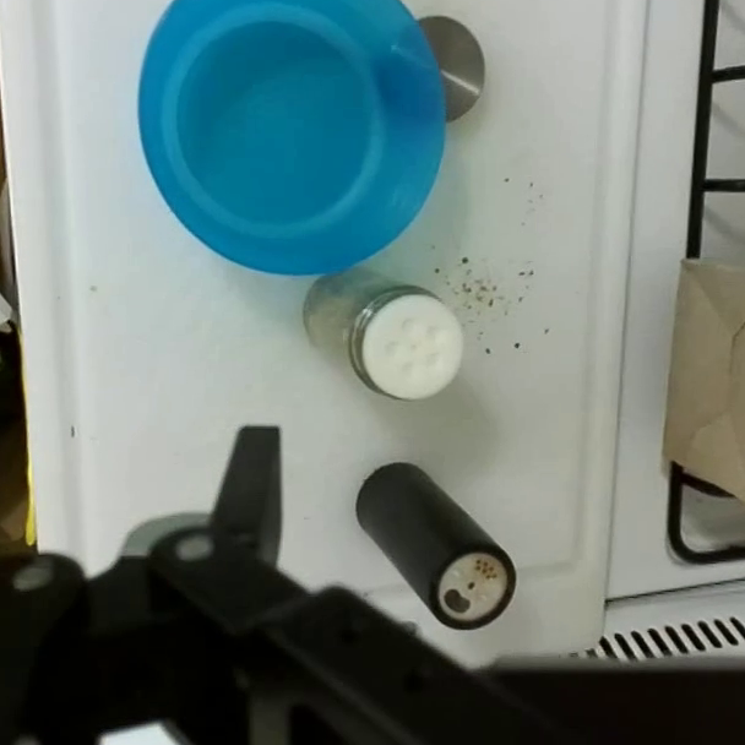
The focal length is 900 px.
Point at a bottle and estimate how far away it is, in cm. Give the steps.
Location: (378, 322)
Edges: (354, 369), (417, 287)
Size in the image = √((417 - 354)² + (369 - 287)²) = 103 px
Actual size ≈ 3.8 cm
Depth = focal length × actual size / size in the image = 900 × 3.8 / 103 = 33.2 cm
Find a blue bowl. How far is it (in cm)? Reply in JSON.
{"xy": [291, 108], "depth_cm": 38.0}
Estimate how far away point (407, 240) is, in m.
0.410
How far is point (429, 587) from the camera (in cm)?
35.1
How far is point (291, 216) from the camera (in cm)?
38.9
